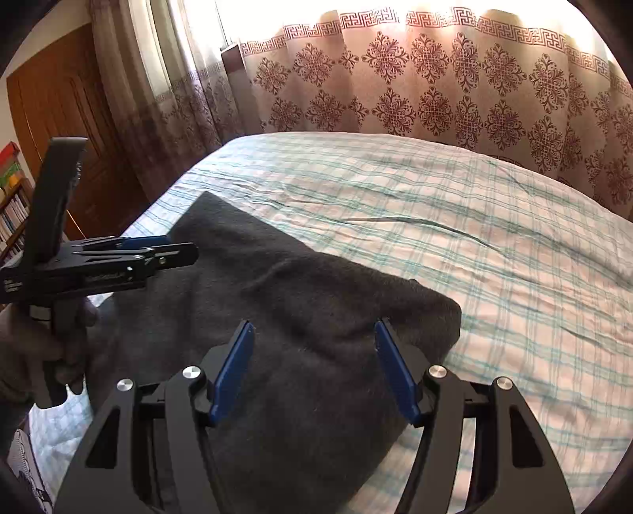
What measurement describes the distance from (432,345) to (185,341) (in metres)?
0.160

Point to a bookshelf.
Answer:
[12,206]

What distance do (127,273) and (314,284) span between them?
11.5 cm

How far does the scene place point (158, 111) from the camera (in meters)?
1.099

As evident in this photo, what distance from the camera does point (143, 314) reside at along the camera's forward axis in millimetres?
172

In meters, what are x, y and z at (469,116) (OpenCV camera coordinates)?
(0.391, -0.361, 0.433)

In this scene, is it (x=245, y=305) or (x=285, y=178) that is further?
(x=285, y=178)

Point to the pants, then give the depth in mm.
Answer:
(301, 301), 138 mm

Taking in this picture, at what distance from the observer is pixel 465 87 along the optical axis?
1.273ft

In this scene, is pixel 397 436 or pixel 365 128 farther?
pixel 365 128

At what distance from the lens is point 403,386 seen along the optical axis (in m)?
0.072

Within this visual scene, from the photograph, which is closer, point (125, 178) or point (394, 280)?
point (394, 280)

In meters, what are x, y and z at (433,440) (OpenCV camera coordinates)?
(0.031, 0.046, 0.043)

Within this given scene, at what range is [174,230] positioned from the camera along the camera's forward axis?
0.695 ft

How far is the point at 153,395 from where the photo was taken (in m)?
0.061

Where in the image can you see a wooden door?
[71, 131]

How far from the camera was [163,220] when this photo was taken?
373mm

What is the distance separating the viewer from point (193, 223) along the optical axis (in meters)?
0.202

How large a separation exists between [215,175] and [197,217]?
10.21 inches
